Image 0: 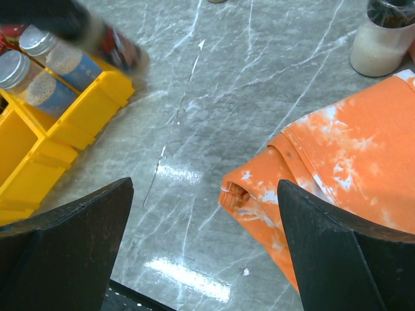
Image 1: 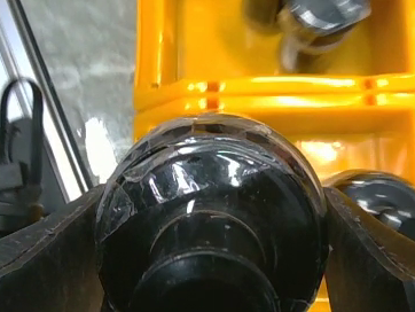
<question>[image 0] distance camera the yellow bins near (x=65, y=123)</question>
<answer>39.6 cm</answer>
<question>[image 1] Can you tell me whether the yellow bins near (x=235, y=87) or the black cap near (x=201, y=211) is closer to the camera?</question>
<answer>the black cap</answer>
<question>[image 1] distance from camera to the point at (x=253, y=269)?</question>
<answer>8.8 cm</answer>
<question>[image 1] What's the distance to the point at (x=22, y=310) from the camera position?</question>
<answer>8.3 cm</answer>
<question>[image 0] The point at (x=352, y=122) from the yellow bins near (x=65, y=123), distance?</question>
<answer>40.8 cm</answer>
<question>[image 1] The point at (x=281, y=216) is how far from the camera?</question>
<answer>11.0 cm</answer>
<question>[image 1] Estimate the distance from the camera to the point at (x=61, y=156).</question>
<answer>33.2 cm</answer>
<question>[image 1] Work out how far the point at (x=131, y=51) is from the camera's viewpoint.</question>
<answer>34.0 cm</answer>
